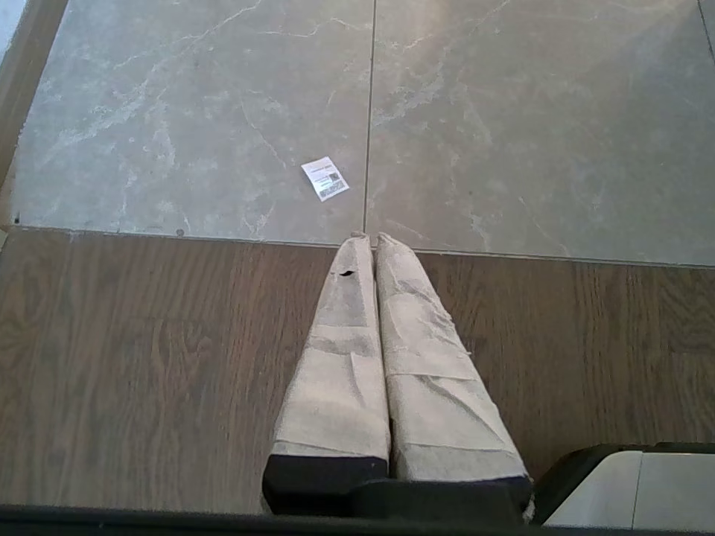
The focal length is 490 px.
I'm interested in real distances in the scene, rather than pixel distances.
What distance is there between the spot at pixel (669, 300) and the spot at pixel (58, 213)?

around 93.1 centimetres

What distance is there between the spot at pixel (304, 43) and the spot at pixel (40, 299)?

around 62.5 centimetres

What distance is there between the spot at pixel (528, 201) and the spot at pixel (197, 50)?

around 64.1 centimetres

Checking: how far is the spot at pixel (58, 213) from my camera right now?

around 73.1 centimetres

